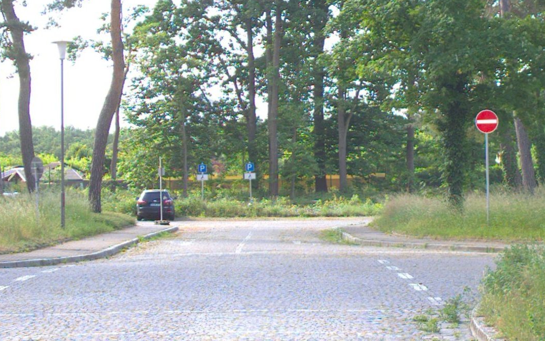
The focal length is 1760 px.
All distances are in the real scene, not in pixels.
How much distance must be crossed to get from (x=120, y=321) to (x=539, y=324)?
5.64m

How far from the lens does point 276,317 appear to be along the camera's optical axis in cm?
2017

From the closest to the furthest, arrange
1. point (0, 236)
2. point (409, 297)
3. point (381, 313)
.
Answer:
point (381, 313) → point (409, 297) → point (0, 236)

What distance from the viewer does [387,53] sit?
50.9 m

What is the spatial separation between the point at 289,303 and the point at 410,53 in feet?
97.7

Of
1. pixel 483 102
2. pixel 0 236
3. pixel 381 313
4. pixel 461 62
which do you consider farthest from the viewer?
pixel 483 102

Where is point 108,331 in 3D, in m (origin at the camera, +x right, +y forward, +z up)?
(-1.71, 18.28, -1.67)

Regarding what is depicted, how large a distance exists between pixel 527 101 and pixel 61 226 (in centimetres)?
1317

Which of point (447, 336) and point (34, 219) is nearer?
point (447, 336)

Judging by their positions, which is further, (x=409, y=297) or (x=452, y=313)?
(x=409, y=297)

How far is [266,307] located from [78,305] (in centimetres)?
273

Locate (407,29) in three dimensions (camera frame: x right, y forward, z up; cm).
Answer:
(387, 5029, 399)

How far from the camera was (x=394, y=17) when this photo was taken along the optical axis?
46.7m

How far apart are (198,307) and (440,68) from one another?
29497mm

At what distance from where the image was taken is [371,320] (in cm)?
1960

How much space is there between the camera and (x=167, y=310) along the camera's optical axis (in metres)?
21.1

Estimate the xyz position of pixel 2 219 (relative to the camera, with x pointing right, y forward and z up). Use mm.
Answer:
(-6721, 43964, -1223)

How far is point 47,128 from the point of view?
72.7m

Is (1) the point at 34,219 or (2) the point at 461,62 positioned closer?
(1) the point at 34,219

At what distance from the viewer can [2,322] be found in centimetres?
2011

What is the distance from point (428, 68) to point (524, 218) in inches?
244

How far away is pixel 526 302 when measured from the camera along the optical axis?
57.9 ft

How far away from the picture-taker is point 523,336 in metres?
16.1
